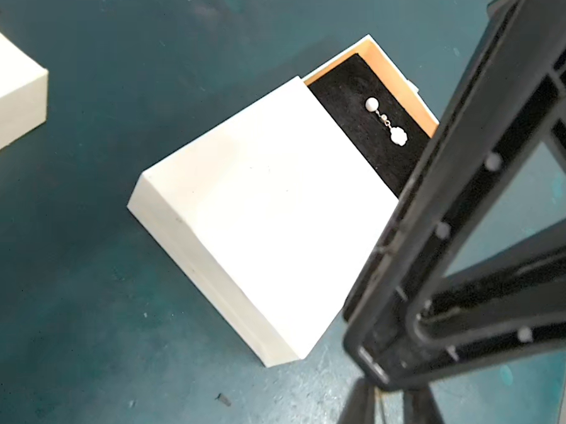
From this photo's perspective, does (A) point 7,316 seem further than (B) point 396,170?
No

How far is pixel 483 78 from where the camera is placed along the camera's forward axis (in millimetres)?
67

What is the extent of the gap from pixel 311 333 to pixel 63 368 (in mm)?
85

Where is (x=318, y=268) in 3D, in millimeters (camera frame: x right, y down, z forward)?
(16, 22, 185)

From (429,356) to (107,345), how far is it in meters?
0.14

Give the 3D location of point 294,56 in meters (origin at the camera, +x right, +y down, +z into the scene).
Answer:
(0.009, -0.092, 0.265)

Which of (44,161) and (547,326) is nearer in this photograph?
(547,326)

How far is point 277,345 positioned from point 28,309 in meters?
0.09

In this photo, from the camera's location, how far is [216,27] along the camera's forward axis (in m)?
0.25

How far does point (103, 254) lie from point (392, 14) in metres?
0.26

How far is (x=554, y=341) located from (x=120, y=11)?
0.769 ft

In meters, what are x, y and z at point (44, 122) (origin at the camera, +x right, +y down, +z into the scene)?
(-0.093, -0.036, 0.200)

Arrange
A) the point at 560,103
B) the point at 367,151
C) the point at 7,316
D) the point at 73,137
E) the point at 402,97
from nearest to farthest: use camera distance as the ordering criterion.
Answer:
the point at 560,103
the point at 7,316
the point at 73,137
the point at 367,151
the point at 402,97

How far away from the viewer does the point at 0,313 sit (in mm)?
177

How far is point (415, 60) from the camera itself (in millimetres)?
316

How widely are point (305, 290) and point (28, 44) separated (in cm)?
15.3

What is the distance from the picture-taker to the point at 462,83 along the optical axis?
0.07 m

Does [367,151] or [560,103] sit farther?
[367,151]

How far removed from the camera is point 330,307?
182 millimetres

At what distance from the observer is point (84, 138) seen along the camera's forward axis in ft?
0.67

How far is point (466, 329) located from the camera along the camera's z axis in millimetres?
78

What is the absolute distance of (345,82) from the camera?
0.824ft

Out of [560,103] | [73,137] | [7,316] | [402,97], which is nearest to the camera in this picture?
[560,103]
